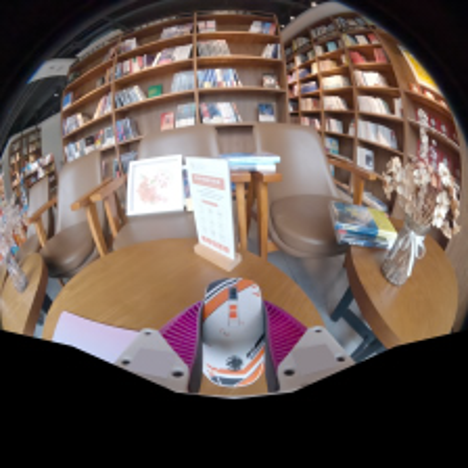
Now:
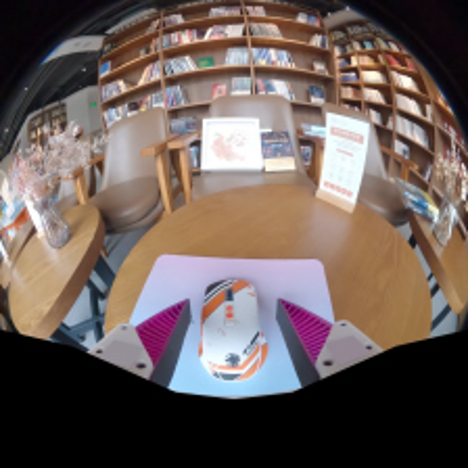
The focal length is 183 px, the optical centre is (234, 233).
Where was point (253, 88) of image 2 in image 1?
[197, 115]
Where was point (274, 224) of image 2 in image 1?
[135, 291]
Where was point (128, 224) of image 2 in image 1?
[71, 270]
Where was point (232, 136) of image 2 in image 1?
[156, 177]
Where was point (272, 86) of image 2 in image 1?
[217, 110]
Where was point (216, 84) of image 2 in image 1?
[164, 113]
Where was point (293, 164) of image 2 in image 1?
hidden
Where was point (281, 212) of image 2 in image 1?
[147, 276]
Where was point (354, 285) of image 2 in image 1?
hidden
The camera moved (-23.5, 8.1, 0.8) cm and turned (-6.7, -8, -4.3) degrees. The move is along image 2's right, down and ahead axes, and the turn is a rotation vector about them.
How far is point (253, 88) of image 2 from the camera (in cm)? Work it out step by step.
Same point in image 1: (197, 115)
Lens distortion: too large to triangulate
Depth by eye ≈ 128.6 cm
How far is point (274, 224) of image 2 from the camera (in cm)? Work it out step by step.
Same point in image 1: (135, 291)
Lens distortion: too large to triangulate
Depth by eye ≈ 34.1 cm
